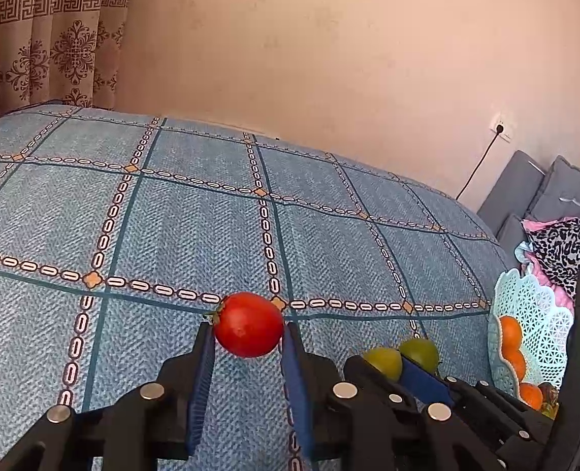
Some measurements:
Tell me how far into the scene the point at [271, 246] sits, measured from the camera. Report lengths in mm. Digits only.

258

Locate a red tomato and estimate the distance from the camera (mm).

[248, 324], 110mm

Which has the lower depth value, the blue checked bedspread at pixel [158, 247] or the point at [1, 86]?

blue checked bedspread at pixel [158, 247]

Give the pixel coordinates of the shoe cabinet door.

No shoe cabinet door in view

